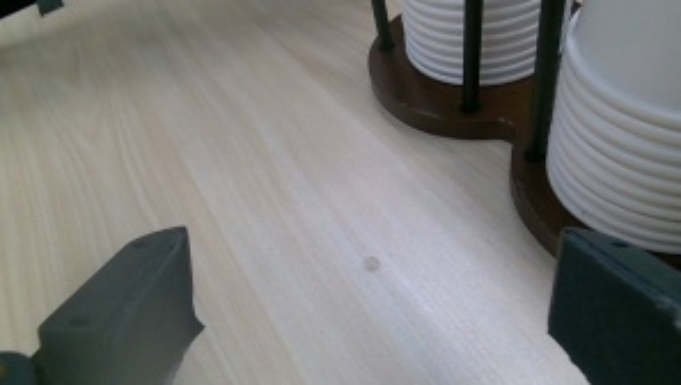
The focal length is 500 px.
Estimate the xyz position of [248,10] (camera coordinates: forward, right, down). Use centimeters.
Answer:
(33.9, -6.1, -12.1)

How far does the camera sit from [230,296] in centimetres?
18.9

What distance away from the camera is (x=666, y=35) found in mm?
115

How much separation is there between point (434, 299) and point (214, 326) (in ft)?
0.27

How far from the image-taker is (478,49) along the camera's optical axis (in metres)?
0.19

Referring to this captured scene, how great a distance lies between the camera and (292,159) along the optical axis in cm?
23.2

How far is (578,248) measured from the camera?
3.48 inches

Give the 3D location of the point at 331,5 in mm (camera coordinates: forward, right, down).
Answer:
(320, -6, -117)

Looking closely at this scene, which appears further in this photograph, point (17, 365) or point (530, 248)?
point (530, 248)

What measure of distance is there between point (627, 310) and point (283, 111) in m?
0.21

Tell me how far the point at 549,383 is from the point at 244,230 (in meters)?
0.13

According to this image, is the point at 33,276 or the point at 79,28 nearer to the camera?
the point at 33,276

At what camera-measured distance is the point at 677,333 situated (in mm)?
66

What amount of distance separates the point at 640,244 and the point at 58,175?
0.27 m

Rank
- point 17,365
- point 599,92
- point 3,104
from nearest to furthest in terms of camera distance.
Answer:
point 17,365 → point 599,92 → point 3,104

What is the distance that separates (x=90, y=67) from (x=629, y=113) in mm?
325

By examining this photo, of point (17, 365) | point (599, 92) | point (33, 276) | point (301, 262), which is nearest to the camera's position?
point (17, 365)

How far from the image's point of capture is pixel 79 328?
0.06 meters

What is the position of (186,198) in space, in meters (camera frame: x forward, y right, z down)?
(0.230, -0.072, 0.003)

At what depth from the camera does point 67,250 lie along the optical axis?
224 millimetres

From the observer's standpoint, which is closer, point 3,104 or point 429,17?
point 429,17

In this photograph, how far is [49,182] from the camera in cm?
26.1
